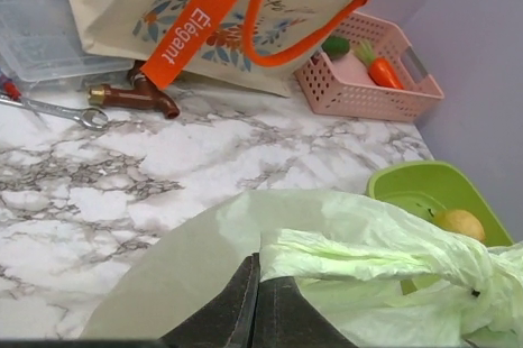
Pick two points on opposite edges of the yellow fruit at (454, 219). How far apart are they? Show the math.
Actual size ≈ 7.2 cm
Endpoints: (437, 214), (483, 229)
Apparent size = sqrt((483 - 437)^2 + (229 - 214)^2) = 48 px
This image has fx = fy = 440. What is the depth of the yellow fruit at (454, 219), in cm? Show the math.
Distance = focal length * actual size / apparent size = 440 * 7.2 / 48 = 66.0 cm
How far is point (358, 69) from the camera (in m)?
0.91
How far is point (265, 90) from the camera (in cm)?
69.3
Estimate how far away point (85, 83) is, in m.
0.51
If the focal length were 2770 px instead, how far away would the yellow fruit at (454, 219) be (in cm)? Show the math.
Distance = focal length * actual size / apparent size = 2770 * 7.2 / 48 = 415.5 cm
